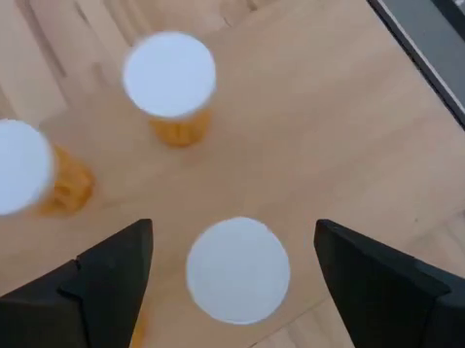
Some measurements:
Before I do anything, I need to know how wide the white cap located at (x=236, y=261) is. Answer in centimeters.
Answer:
I'd estimate 4.5 cm.
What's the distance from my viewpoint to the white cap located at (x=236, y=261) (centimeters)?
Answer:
The white cap located at (x=236, y=261) sits about 14.0 cm away.
